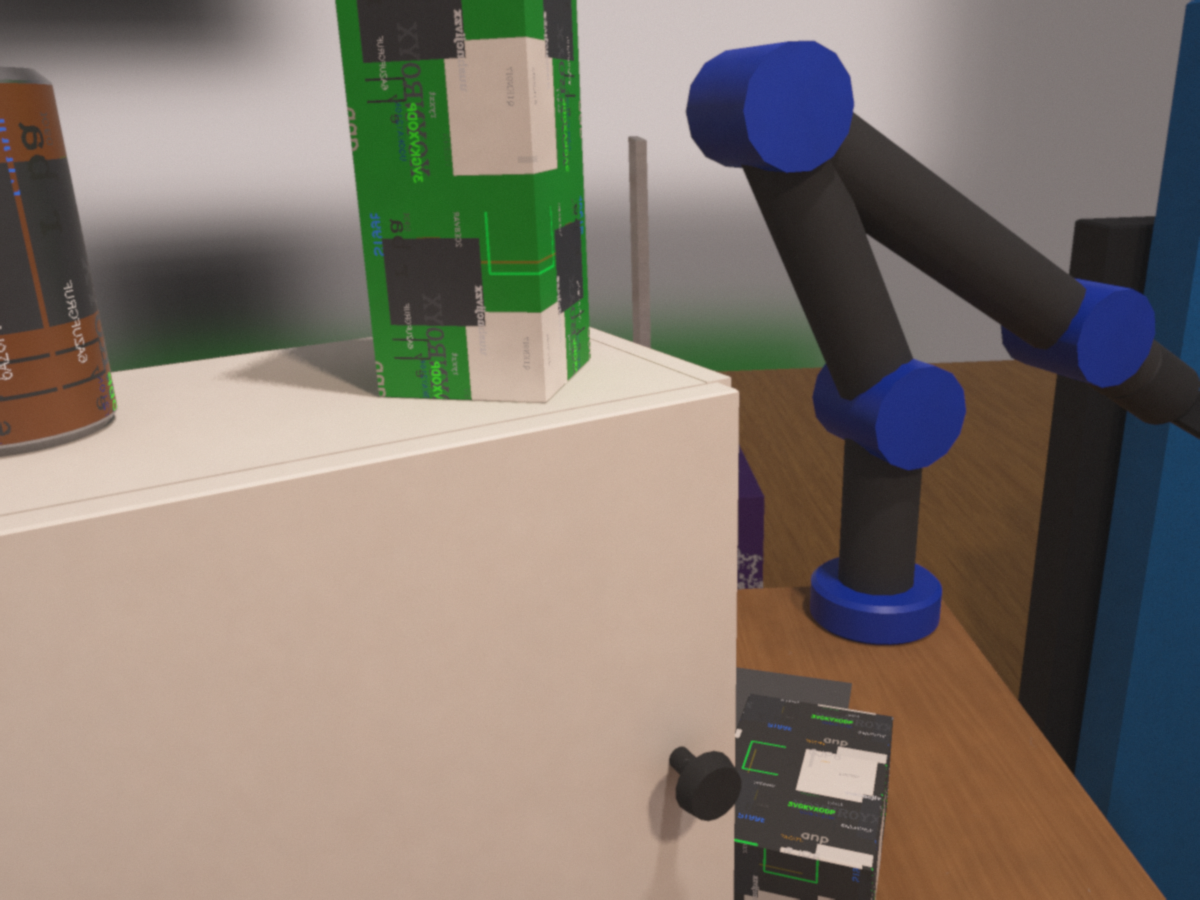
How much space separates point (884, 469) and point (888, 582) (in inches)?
3.82

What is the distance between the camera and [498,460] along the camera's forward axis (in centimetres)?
33.6

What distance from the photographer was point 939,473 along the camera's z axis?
363.8 cm

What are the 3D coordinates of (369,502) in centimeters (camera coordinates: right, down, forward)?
(-7.4, 1.7, 31.8)

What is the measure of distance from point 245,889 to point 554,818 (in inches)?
4.60

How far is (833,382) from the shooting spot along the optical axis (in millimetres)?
777

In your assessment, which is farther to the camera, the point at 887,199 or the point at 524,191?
the point at 887,199

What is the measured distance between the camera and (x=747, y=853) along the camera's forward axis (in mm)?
494

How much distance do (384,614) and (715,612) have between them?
140mm

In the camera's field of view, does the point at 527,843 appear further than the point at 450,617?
Yes

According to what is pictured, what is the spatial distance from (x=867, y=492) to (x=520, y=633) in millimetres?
480

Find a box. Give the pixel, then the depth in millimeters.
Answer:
(809, 801), 520 millimeters

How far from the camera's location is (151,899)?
319 mm

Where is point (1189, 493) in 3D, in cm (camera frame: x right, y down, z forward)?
(84.0, 6.2, 140.9)

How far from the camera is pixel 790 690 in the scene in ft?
2.412

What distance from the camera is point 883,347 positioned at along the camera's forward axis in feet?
2.372

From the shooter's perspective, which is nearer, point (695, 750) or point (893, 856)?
point (695, 750)

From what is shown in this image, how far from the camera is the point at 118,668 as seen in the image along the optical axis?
0.294 m
